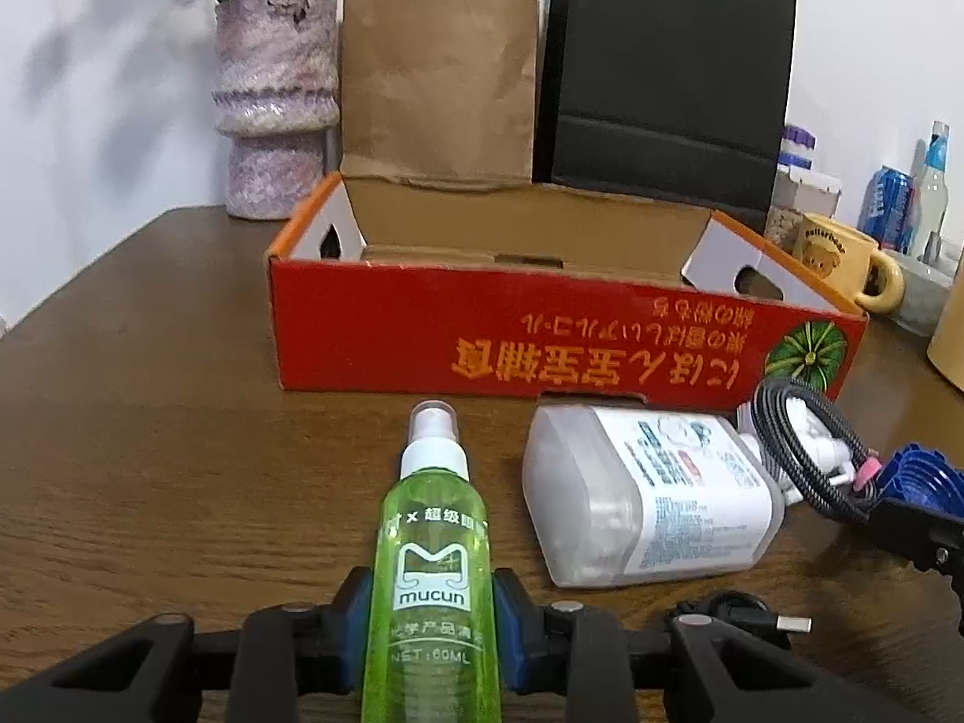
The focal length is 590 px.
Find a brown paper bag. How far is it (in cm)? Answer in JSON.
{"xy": [439, 62], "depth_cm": 51.1}
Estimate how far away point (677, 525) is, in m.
0.168
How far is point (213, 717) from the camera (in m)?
0.145
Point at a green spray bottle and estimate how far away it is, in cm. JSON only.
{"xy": [430, 669], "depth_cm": 11.6}
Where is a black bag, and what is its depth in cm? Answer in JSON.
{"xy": [666, 62], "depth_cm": 46.0}
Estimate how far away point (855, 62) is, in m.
0.508
